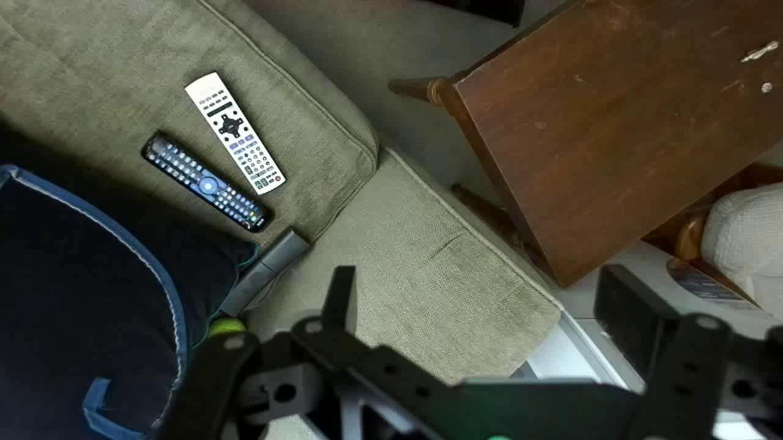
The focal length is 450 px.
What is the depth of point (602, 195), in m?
0.706
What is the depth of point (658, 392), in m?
0.084
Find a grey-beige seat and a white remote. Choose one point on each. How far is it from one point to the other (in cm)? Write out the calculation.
Grey-beige seat: pixel (101, 58), depth ≈ 62.6 cm
White remote: pixel (208, 92), depth ≈ 64.6 cm
Gap across the image ≈ 14.6 cm
Depth gap = 64.6 − 62.6 = 2.0 cm
Distance = √(gap across the image² + depth gap²) = √(14.6² + 2.0²) = 14.7 cm
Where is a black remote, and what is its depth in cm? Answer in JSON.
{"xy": [164, 153], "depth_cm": 66.0}
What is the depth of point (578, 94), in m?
0.645
